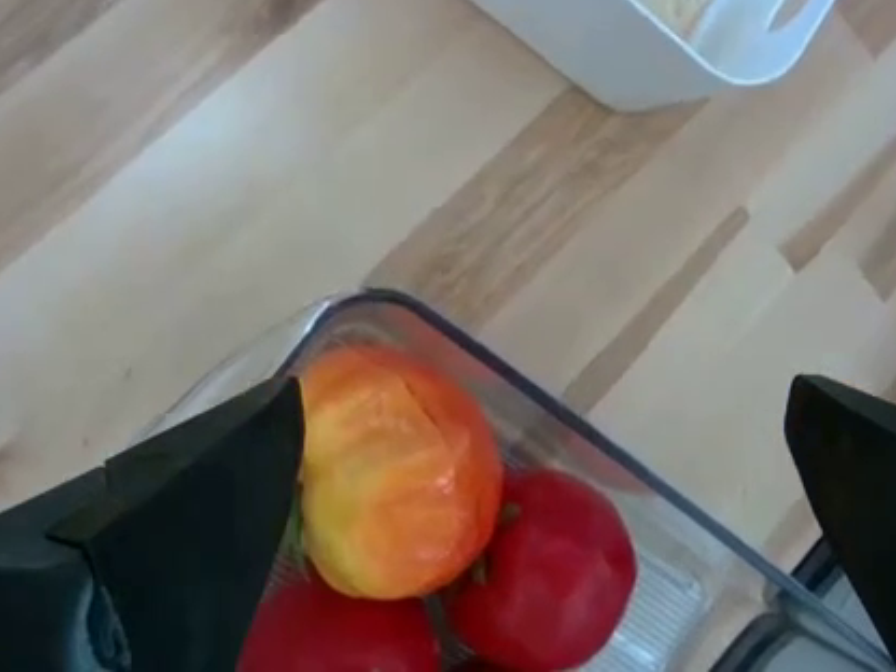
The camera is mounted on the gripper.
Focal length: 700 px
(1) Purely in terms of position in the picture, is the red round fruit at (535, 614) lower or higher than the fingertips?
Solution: lower
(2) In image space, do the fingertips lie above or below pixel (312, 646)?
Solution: above
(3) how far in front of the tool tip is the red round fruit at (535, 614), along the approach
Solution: about 7.2 centimeters
